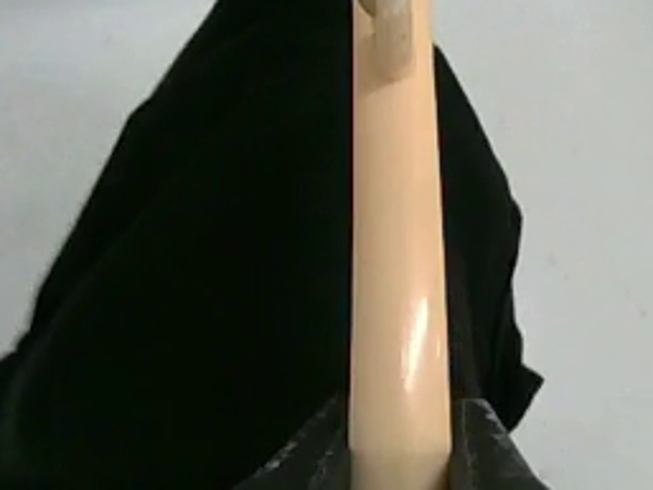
Between the surface at (x=107, y=123) and the surface at (x=34, y=194), how far is it?
Answer:
Straight-line distance, the surface at (x=34, y=194) to the surface at (x=107, y=123): 5.5 cm.
Between the surface at (x=400, y=217) and the surface at (x=461, y=29), how far is it?
Answer:
Straight-line distance, the surface at (x=461, y=29) to the surface at (x=400, y=217): 50.7 cm.
Between the surface at (x=308, y=476) and the surface at (x=69, y=54), how far is it?
Answer:
Straight-line distance, the surface at (x=69, y=54) to the surface at (x=308, y=476): 47.7 cm.
